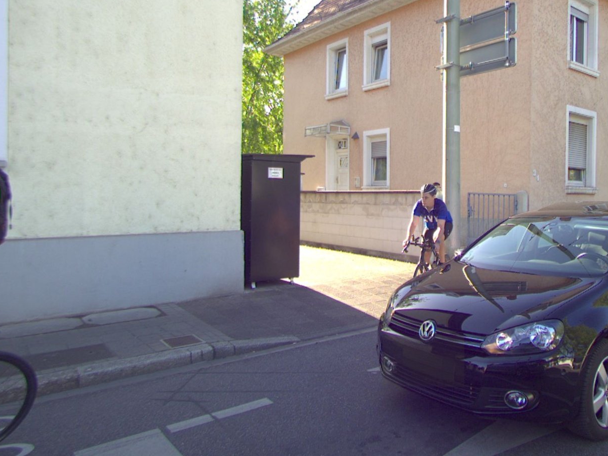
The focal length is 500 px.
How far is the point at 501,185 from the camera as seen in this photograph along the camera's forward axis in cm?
1224

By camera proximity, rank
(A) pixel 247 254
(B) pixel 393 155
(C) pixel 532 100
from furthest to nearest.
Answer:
(B) pixel 393 155 > (C) pixel 532 100 > (A) pixel 247 254

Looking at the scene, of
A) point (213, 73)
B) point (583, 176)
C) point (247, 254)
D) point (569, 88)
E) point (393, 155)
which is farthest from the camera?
point (393, 155)

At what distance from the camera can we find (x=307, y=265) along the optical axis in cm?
966

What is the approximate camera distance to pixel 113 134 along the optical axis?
21.1ft

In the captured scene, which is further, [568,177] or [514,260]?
[568,177]

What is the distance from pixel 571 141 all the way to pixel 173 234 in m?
11.0

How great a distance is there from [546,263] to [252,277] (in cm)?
416

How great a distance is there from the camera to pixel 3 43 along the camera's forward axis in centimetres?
575

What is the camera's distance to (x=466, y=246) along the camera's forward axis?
4.65m

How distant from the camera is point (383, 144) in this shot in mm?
16130

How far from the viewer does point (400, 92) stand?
15.1 metres

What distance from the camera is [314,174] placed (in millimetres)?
19333

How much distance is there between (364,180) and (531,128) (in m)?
6.38

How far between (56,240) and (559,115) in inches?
452

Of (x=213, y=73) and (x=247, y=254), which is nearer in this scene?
(x=213, y=73)

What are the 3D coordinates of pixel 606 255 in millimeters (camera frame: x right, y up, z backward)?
(2676, -245, -4151)

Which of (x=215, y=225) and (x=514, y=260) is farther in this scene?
(x=215, y=225)

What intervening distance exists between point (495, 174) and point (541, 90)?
2.30 metres

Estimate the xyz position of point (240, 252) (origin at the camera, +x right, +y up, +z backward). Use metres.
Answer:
(-0.89, -0.34, -7.34)

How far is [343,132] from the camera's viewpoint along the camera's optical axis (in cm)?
1777

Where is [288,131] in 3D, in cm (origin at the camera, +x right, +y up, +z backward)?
(-64, 385, -2078)

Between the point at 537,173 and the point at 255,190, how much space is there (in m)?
7.64
